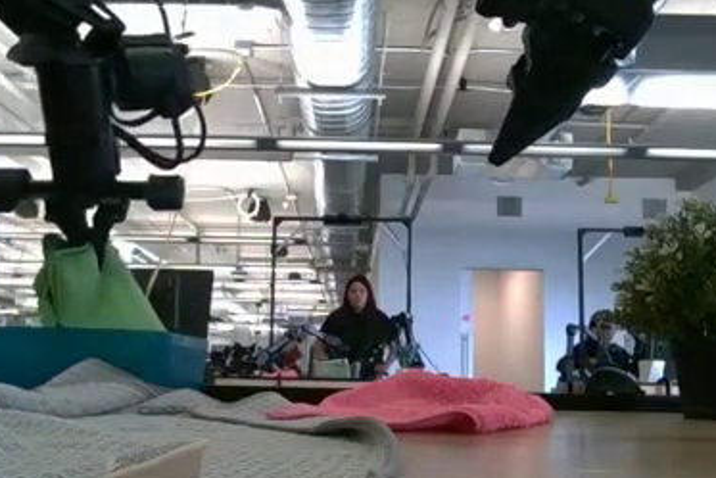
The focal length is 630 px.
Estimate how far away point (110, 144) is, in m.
0.58
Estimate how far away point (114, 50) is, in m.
0.57
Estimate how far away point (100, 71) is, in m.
0.54
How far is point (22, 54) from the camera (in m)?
0.51
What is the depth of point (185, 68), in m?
0.59
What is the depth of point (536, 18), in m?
0.46
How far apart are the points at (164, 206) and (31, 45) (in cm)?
16.6
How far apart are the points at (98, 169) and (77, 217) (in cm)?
5.5
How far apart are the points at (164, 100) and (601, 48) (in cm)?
39.0
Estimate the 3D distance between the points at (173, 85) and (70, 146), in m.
0.11
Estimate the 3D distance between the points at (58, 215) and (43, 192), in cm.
2.5
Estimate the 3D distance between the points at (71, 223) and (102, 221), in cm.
2.8
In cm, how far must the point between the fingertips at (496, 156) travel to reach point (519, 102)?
4.6
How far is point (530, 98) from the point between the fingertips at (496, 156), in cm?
5.0
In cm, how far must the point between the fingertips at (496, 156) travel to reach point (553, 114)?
5.2
